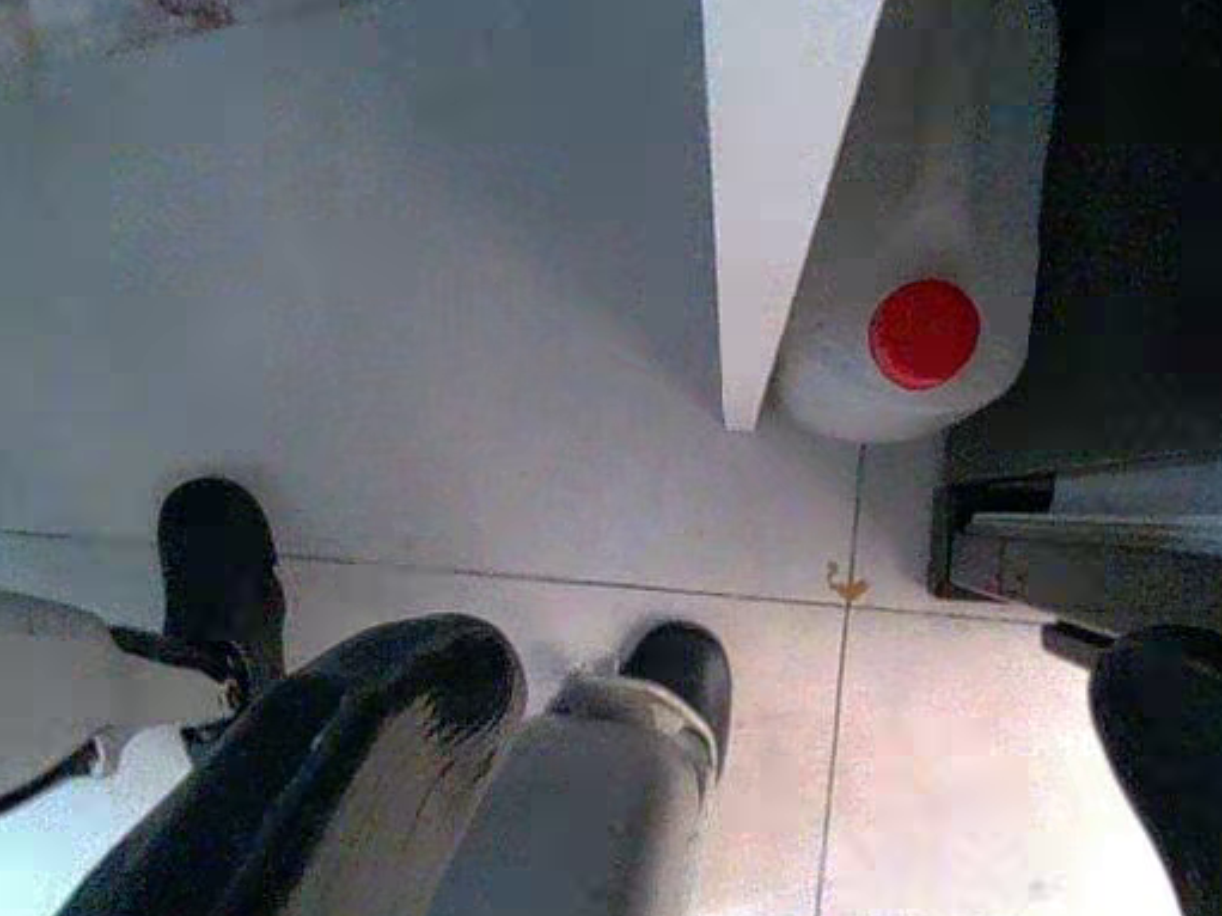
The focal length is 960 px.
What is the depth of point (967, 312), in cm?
40.4
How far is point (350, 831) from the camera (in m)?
0.068
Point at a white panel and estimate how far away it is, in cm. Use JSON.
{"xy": [785, 159], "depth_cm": 16.3}
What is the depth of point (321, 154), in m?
0.601
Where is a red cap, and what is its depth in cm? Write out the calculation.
Pixel: (926, 336)
Opposite edges: (882, 375), (965, 292)
Span in the image = √((965 − 882)² + (375 − 292)²) = 117 px
Actual span ≈ 4.8 cm
Depth = focal length × actual span ÷ span in the image = 960 × 4.8 ÷ 117 = 39.4 cm
